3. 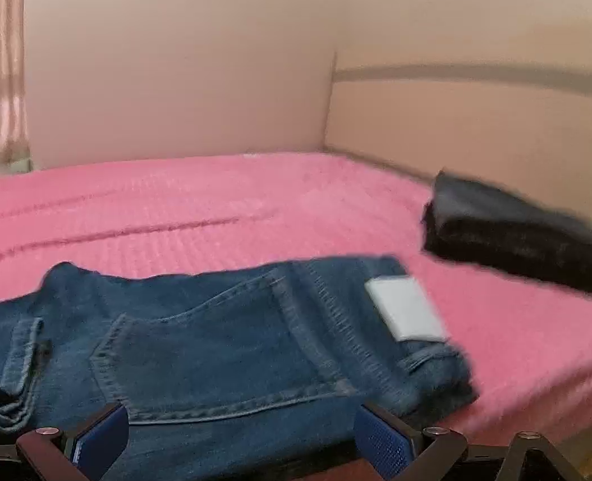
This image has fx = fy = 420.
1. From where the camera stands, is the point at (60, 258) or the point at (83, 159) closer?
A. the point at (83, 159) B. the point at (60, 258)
B
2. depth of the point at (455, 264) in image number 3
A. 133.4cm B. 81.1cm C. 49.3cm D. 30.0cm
C
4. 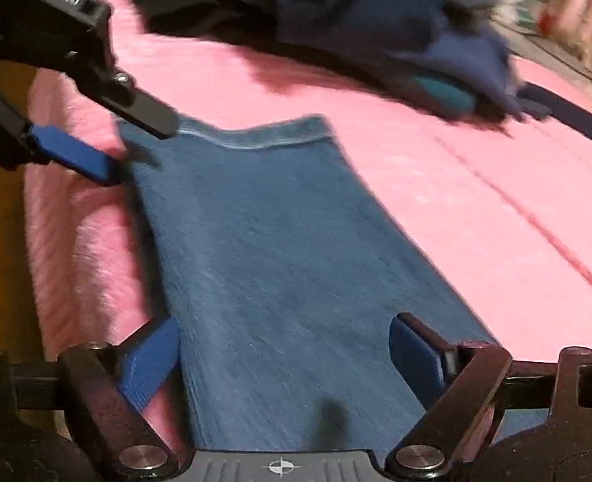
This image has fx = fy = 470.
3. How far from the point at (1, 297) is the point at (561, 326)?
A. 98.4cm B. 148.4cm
A
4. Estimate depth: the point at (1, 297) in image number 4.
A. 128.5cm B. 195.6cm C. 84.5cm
C
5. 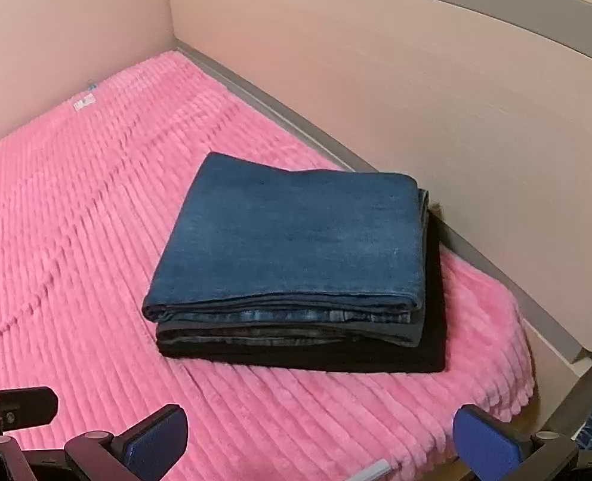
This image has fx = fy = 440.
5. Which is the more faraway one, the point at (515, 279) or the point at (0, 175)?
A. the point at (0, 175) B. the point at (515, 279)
A
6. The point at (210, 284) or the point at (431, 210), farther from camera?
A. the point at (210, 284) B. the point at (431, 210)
B
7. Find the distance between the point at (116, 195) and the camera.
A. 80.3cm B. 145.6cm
A
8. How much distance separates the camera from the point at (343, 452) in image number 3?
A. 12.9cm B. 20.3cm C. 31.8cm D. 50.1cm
B
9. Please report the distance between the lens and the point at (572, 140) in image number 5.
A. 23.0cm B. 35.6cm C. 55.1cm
B
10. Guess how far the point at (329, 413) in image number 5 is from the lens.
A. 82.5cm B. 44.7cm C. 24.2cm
B
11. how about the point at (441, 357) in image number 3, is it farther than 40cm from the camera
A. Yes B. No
B
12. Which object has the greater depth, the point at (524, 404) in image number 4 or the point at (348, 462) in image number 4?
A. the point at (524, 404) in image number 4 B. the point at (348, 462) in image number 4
A
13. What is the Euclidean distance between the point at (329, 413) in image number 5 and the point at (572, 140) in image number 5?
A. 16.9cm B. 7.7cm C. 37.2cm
C
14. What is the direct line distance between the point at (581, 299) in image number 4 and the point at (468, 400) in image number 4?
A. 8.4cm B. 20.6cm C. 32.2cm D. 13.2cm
B
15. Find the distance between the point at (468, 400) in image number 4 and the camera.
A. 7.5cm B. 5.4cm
A
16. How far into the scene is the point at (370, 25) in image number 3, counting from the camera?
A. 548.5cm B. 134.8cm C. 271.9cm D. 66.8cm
B
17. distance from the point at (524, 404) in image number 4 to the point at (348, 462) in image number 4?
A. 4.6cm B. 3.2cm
A
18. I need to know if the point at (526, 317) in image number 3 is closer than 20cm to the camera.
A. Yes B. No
B
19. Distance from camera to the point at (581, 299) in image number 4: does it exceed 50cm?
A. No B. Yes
A
